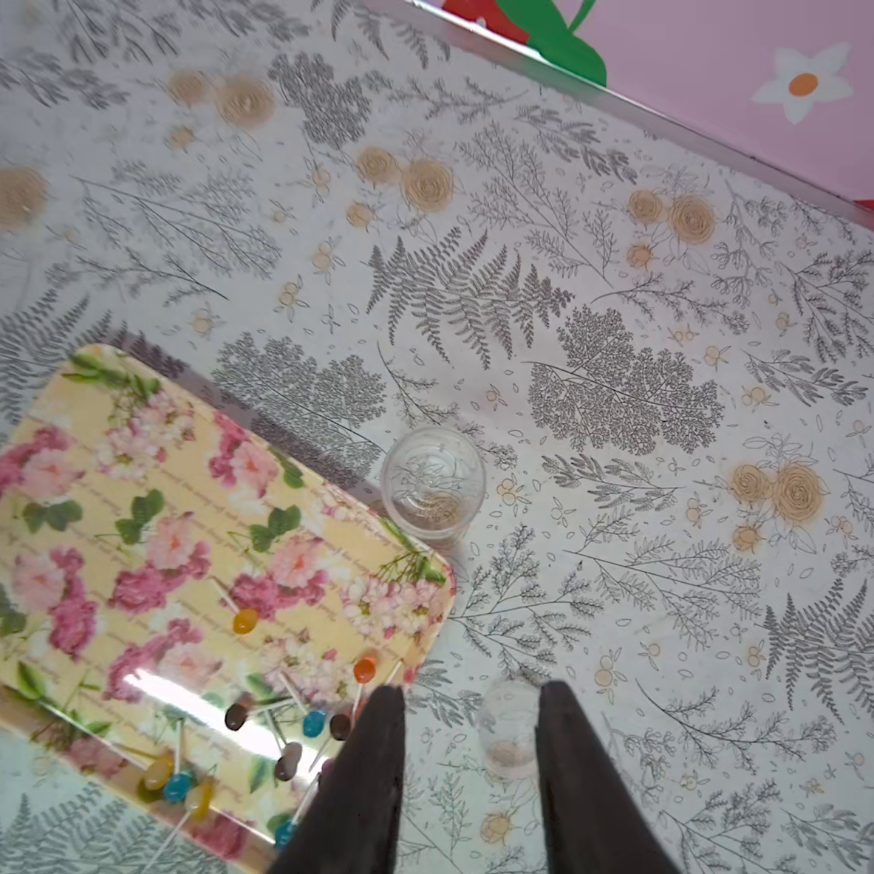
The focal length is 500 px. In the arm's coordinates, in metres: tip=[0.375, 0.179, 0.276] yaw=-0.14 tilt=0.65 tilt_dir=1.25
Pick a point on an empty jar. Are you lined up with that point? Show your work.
Empty jar: pixel (432, 482)
Where the gripper would land if lowered vertically: (420, 579)
Error right in the picture ≈ 0.008 m
Error up in the picture ≈ 0.064 m
Picture right, in the arm's axes = (cos(yaw), sin(yaw)) = (cos(-0.14), sin(-0.14)) = (0.990, -0.140)
Picture up, in the arm's axes = (-sin(yaw), cos(yaw)) = (0.140, 0.990)
Move = error right × picture right + error up × picture up = 0.008 × (0.990, -0.140) + 0.064 × (0.140, 0.990) = (0.017, 0.062) m
New position = tip + move = (0.375, 0.179) + (0.017, 0.062) = (0.392, 0.241) m
Distance to move = √(0.017² + 0.062²) = 0.064 m
Lined up (within 0.02 m)? 0.064 ≥ 0.02, so no
